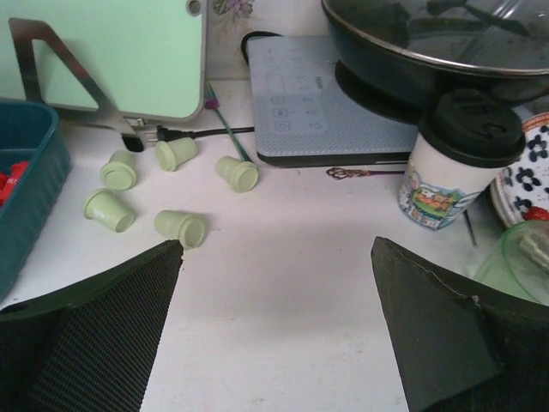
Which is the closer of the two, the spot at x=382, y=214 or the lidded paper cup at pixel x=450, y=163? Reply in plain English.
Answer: Of the spot at x=382, y=214 and the lidded paper cup at pixel x=450, y=163, the one in front from the camera's view is the lidded paper cup at pixel x=450, y=163.
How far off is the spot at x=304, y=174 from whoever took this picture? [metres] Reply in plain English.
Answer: Seen from the camera, the spot at x=304, y=174 lies at a depth of 0.406 metres.
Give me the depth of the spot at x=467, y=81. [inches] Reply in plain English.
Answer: Along the camera's viewing axis, the spot at x=467, y=81 is 12.1 inches out.
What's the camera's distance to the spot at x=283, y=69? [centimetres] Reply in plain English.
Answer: The range from the camera to the spot at x=283, y=69 is 46.7 centimetres.
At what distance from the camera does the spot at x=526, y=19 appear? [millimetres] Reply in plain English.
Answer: The z-distance from the camera to the spot at x=526, y=19 is 435 millimetres.
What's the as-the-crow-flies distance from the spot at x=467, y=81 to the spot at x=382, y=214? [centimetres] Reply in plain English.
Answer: A straight line from the spot at x=467, y=81 to the spot at x=382, y=214 would be 15.1 centimetres long.
